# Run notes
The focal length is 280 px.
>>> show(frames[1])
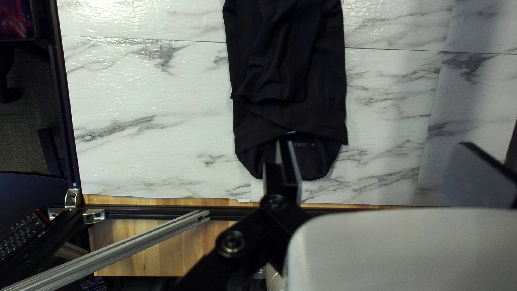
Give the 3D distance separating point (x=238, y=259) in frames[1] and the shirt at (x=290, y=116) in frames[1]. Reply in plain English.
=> ~37.3 centimeters
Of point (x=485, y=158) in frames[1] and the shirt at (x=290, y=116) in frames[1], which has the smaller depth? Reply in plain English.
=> Should be point (x=485, y=158) in frames[1].
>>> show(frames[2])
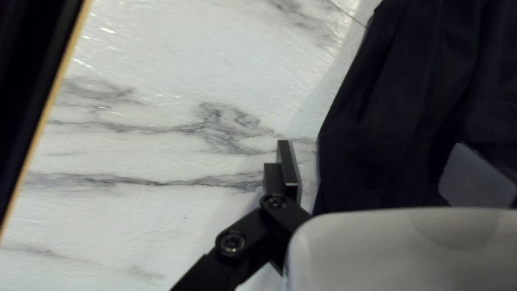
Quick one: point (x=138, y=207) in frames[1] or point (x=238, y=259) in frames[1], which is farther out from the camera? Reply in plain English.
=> Farther: point (x=138, y=207) in frames[1]
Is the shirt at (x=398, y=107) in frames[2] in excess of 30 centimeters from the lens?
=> Nope.
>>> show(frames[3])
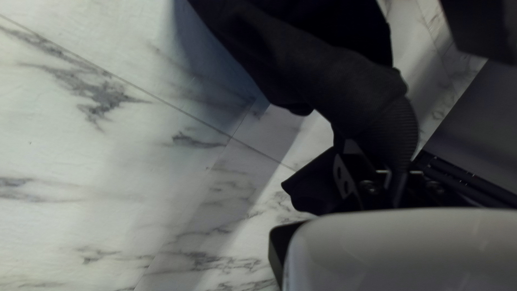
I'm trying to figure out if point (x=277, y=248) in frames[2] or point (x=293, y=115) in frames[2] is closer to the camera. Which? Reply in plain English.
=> Point (x=277, y=248) in frames[2] is closest.
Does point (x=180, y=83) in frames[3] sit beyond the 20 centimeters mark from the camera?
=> Yep.
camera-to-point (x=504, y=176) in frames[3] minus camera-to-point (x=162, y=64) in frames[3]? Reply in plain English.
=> 26.5 centimeters farther.
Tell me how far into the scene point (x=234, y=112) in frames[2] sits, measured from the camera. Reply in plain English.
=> Close to 20.5 centimeters.
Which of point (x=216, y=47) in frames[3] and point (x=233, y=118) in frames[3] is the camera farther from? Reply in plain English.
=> Looks like point (x=233, y=118) in frames[3].
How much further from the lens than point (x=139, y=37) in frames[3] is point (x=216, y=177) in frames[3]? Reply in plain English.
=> Looks like 11.8 centimeters.
